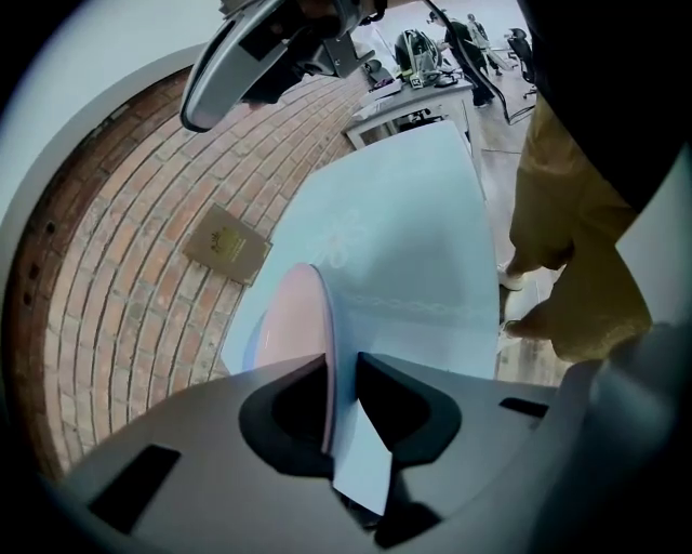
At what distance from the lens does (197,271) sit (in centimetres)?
39.3

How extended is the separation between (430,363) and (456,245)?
15.8 cm

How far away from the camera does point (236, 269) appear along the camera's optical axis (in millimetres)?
447

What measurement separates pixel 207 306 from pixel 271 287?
24.0 centimetres

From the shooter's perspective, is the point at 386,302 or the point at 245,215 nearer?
the point at 386,302

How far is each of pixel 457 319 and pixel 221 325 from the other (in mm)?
613

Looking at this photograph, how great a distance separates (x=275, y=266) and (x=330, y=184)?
0.324 m

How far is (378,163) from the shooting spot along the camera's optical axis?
405 mm

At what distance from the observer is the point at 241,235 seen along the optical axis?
452 millimetres

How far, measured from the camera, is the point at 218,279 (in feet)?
1.461

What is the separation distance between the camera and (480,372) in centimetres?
12.5

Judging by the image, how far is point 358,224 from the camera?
332 millimetres

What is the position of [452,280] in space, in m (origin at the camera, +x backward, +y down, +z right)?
(-0.185, 0.007, 0.136)

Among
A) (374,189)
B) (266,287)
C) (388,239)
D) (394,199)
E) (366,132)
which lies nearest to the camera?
(388,239)

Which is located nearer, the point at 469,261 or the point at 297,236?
the point at 469,261

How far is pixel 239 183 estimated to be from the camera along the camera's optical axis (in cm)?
47.6

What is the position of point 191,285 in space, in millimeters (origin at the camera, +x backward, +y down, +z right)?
(-381, 30, -450)
